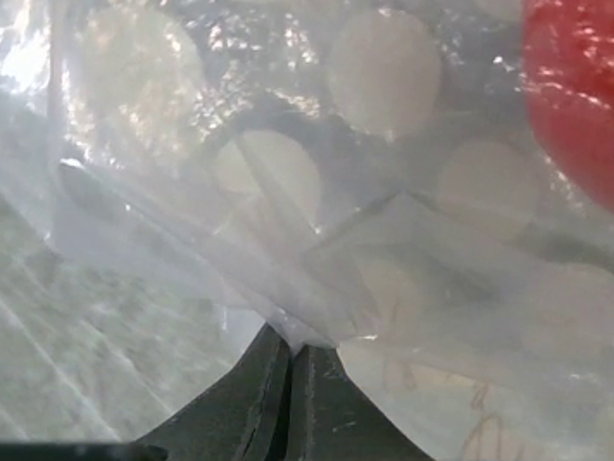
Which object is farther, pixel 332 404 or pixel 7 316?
pixel 7 316

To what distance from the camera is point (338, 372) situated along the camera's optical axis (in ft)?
0.356

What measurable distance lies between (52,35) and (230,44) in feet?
0.170

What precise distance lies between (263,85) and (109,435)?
0.619 feet

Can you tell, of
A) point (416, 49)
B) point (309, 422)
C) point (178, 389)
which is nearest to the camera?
point (309, 422)

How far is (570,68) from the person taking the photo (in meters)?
0.118

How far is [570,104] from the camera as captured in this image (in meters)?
0.120

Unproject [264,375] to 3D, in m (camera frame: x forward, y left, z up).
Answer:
(0.106, 0.007, -0.023)

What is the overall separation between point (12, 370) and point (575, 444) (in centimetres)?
22.1

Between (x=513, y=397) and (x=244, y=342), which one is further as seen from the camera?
(x=244, y=342)

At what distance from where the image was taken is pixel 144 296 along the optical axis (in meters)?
0.236

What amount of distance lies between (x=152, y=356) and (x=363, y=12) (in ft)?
0.509

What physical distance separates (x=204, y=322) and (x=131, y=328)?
0.031 meters

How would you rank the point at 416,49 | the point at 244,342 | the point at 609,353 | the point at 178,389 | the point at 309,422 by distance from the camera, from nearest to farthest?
the point at 309,422
the point at 416,49
the point at 609,353
the point at 244,342
the point at 178,389

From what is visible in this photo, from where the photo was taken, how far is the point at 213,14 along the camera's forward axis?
164mm

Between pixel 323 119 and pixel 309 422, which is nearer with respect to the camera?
pixel 309 422

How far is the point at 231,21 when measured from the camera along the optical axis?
0.164 meters

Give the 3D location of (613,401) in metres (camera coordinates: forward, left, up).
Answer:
(0.191, -0.089, -0.050)

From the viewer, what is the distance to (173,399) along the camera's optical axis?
0.862ft

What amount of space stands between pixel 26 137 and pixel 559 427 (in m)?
0.186

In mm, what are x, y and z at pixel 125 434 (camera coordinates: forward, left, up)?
(284, 77, -86)

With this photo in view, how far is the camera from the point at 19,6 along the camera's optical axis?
186mm

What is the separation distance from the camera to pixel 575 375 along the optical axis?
0.603ft
